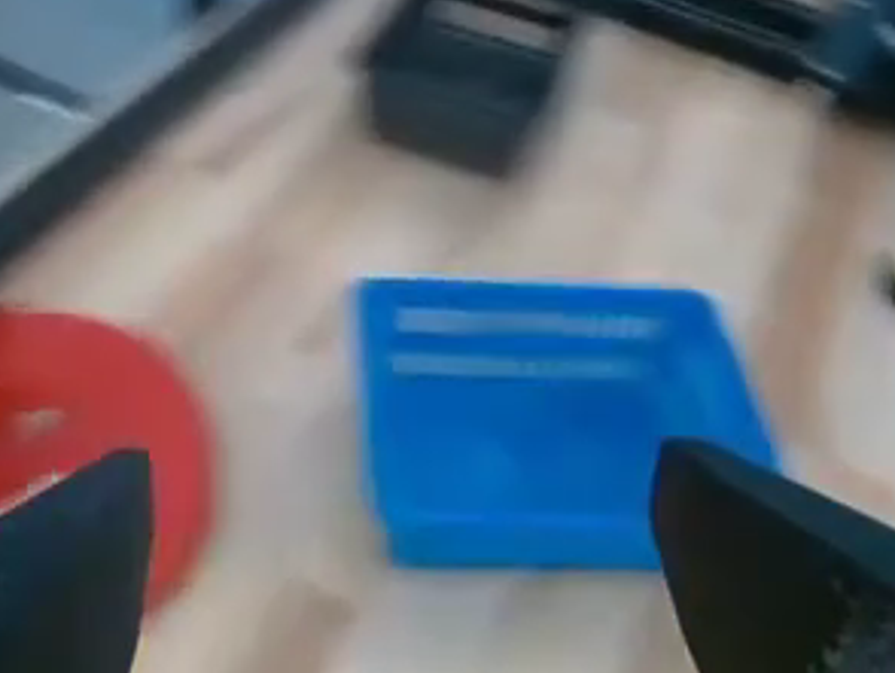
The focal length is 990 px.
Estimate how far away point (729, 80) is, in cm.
63.2
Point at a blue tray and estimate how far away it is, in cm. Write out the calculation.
Location: (534, 379)
Opposite edges: (564, 564), (569, 284)
Apparent size = sqrt((569 - 564)^2 + (564 - 284)^2) = 280 px
Physical size ≈ 11.5 cm
Depth = focal length * physical size / apparent size = 990 * 11.5 / 280 = 40.7 cm
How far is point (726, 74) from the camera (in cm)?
63.7
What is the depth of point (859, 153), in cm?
59.1
